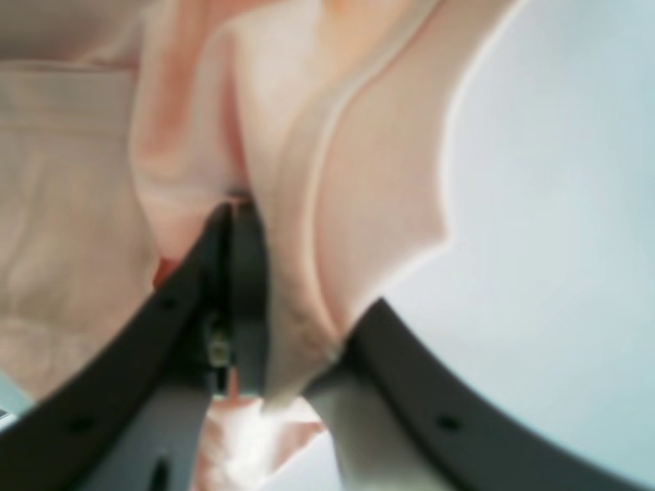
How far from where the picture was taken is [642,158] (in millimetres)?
154

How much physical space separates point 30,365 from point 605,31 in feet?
0.764

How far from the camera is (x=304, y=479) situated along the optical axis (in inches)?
7.06

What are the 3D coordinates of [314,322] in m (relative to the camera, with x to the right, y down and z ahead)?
(-0.003, 0.015, 0.088)

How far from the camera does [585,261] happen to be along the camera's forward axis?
15.9 cm

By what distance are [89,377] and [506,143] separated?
0.468ft

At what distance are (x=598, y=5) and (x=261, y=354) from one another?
145 mm

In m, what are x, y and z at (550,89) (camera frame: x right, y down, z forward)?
(0.069, -0.049, 0.155)

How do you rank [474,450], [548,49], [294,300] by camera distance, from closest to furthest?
[474,450]
[294,300]
[548,49]

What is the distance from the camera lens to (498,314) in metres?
0.164

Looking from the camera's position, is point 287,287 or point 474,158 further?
point 474,158

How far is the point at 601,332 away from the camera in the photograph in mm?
160

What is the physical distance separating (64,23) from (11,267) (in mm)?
94

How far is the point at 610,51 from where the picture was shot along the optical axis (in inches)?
5.98

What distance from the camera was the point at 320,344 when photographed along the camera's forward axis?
87 mm

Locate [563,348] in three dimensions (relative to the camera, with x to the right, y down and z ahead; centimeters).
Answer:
(7.7, 3.4, 16.2)

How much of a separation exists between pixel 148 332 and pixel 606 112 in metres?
0.150

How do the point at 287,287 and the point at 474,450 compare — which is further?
the point at 287,287

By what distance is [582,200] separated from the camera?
0.516 ft

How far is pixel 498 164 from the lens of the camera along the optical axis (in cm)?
16.0

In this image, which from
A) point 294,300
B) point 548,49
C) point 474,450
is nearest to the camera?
point 474,450

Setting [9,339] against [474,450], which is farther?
[9,339]

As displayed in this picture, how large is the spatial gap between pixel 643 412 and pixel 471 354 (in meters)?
0.055
